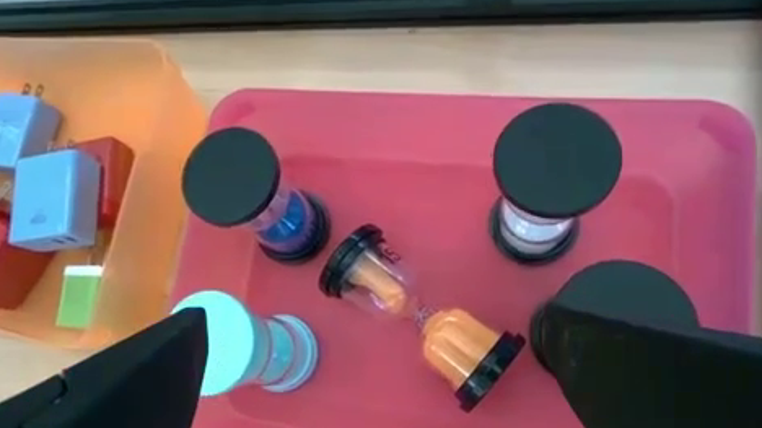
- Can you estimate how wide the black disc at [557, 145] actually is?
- Around 4.6 centimeters, I'd say.
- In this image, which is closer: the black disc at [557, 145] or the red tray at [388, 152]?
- The black disc is nearer the lens.
